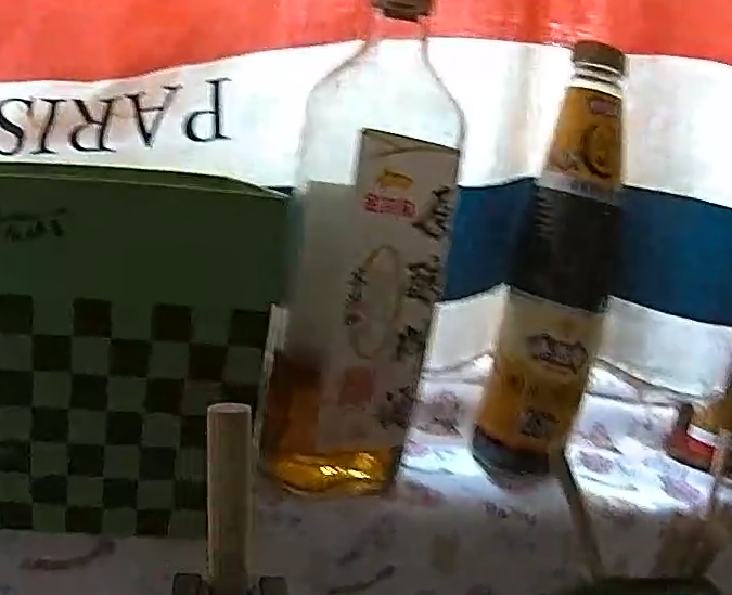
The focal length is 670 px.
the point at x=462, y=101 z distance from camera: 12.9 in.
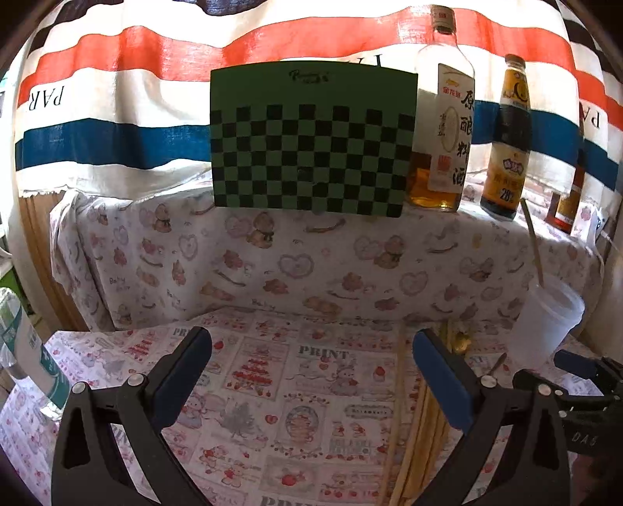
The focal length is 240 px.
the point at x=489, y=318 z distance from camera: 11.1 in.
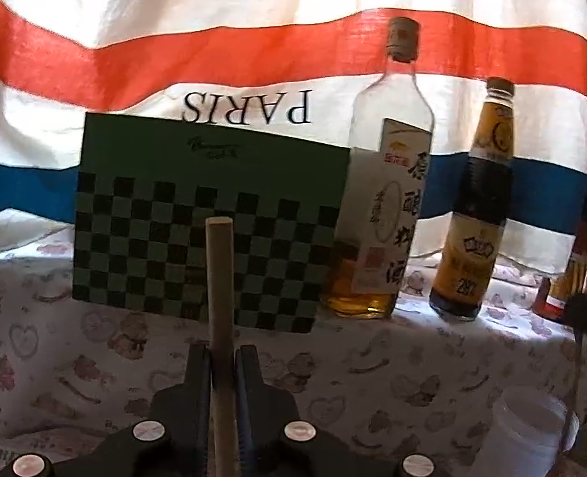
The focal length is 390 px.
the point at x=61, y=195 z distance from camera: 11.4 in.
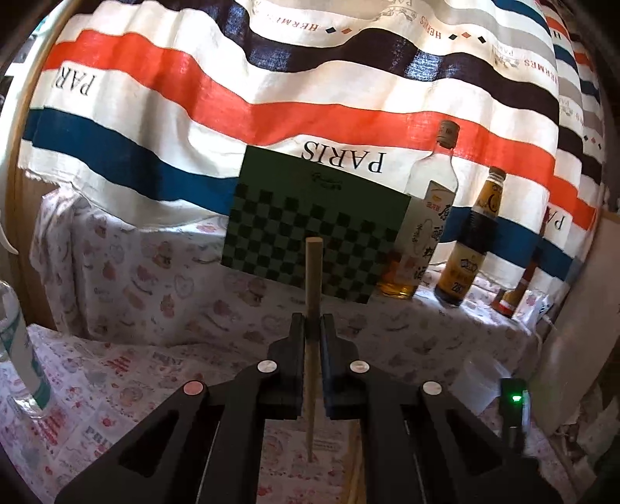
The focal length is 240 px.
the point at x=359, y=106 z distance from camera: 10.9 in.
